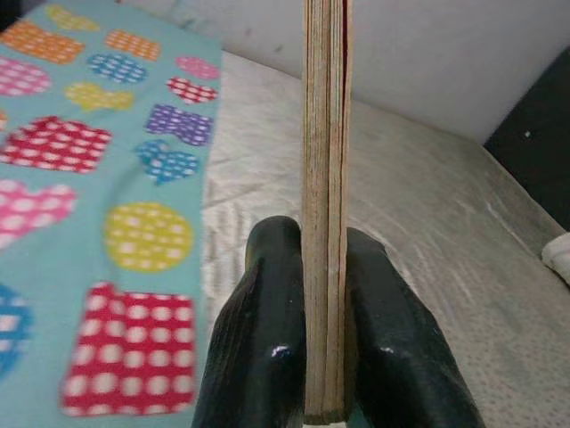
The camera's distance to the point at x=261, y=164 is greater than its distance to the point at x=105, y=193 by 9.9 inches.
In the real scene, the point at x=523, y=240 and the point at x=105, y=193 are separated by 44.5 inches, point to point.
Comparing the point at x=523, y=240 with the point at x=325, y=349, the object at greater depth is the point at x=523, y=240.
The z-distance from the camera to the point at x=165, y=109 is 31.8 inches.
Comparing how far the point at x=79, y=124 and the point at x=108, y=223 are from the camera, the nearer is the point at x=108, y=223.
